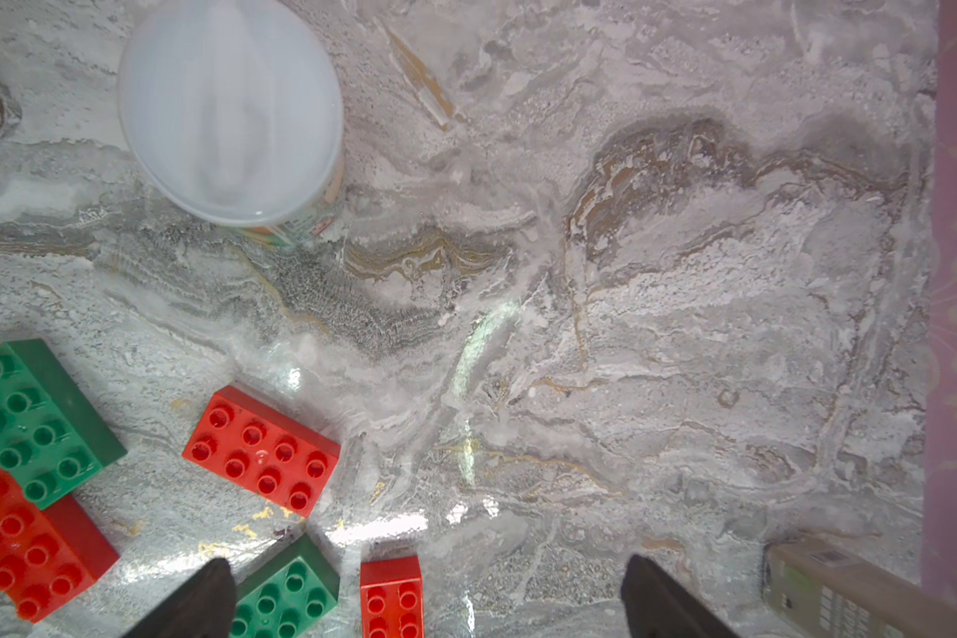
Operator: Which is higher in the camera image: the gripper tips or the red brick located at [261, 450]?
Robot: The red brick located at [261, 450]
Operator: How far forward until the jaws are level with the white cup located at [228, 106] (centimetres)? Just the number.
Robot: 8.2
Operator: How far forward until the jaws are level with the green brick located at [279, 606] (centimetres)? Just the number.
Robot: 6.1
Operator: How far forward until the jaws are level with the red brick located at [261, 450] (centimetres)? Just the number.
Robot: 8.7
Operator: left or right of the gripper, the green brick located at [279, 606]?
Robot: left
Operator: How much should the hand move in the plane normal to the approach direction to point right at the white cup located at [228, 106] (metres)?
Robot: 0.063 left; 0.096 up
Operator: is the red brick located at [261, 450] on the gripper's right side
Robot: No
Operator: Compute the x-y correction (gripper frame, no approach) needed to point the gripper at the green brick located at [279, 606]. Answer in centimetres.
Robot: 7.2 left; 10.4 down
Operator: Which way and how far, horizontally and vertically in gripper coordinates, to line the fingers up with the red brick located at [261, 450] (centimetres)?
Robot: 7.8 left; 3.5 down
